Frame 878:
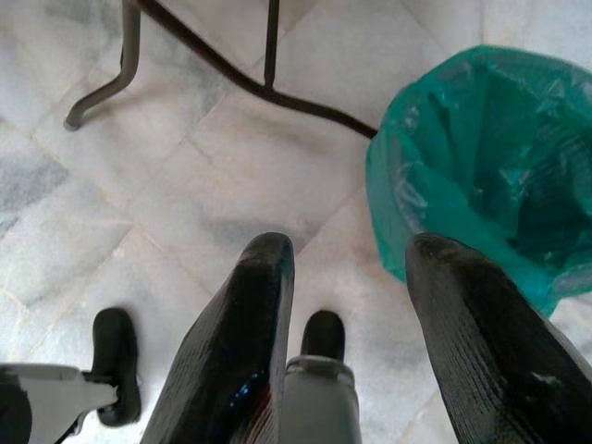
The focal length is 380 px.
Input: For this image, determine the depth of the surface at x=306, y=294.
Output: approximately 65.6 cm
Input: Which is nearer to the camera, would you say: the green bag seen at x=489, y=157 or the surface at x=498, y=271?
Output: the surface at x=498, y=271
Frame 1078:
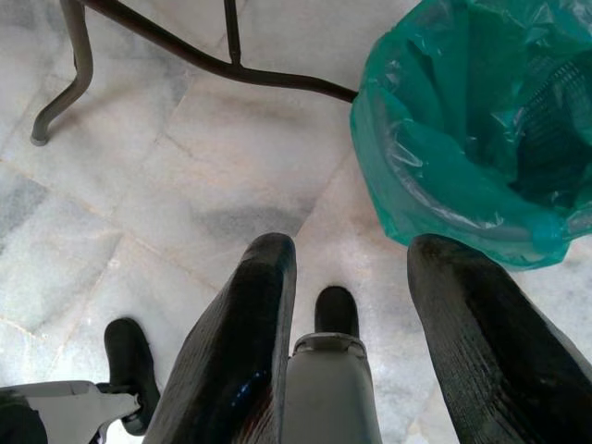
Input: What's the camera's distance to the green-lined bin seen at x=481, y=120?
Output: approximately 52.9 cm
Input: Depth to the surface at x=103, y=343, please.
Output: approximately 65.8 cm
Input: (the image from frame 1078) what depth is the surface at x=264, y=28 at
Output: approximately 70.6 cm
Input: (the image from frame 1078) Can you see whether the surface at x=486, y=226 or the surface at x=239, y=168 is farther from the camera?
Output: the surface at x=239, y=168
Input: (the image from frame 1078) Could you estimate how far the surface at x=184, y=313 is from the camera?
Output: approximately 65.0 cm
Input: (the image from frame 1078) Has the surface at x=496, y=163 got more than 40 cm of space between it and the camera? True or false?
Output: true
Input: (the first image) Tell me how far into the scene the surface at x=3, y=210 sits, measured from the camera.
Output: approximately 73.7 cm
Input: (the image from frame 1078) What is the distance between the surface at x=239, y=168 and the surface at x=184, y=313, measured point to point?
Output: approximately 27.2 cm
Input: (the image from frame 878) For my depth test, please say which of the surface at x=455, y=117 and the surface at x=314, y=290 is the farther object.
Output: the surface at x=314, y=290
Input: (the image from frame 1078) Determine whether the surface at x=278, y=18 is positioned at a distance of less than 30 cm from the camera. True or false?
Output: false
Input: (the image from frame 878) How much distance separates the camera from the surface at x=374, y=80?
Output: approximately 73.0 cm
